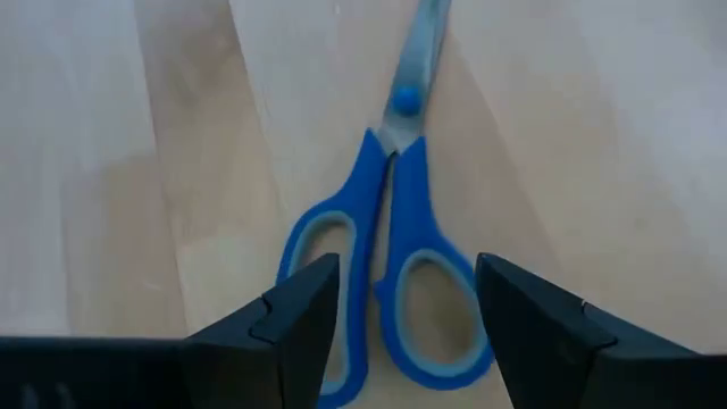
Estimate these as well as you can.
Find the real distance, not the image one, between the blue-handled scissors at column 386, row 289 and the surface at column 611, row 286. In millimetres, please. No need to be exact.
80
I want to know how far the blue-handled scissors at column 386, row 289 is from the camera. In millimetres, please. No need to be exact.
128
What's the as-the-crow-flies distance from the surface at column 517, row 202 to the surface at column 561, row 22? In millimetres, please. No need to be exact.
88
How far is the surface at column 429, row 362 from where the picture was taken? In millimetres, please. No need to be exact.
122
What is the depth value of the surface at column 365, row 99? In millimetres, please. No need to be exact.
160
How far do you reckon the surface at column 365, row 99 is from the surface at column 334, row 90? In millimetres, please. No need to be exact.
15
